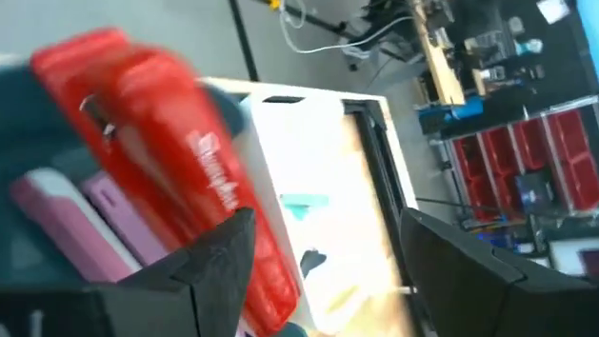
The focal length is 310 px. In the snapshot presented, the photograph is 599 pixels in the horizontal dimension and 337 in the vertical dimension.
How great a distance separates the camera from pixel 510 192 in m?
3.69

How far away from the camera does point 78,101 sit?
0.14 metres

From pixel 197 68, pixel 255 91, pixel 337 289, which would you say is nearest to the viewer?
pixel 255 91

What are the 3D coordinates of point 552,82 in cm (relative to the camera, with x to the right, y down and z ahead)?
(290.4, -98.8, 347.1)

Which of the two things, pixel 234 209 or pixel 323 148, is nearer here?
pixel 234 209

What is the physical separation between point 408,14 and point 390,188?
1640 mm

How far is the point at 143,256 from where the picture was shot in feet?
0.59

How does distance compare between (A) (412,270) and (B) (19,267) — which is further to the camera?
(B) (19,267)

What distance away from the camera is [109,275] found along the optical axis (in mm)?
162

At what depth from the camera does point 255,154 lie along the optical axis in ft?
0.71

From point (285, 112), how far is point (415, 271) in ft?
0.78

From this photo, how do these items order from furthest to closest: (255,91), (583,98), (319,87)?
(583,98)
(319,87)
(255,91)

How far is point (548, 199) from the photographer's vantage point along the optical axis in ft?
11.42

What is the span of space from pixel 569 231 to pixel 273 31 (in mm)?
3821

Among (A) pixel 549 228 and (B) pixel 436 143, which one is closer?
(A) pixel 549 228

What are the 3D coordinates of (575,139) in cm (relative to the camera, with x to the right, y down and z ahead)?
(306.3, -32.2, 335.2)

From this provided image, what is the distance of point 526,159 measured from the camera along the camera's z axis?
3.61 meters

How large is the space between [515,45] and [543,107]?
0.82 meters

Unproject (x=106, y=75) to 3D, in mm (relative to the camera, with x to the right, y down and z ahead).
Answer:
(-83, -40, 132)

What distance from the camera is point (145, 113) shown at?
0.13 metres

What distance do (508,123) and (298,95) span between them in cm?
428.8

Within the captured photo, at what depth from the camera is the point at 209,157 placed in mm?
144
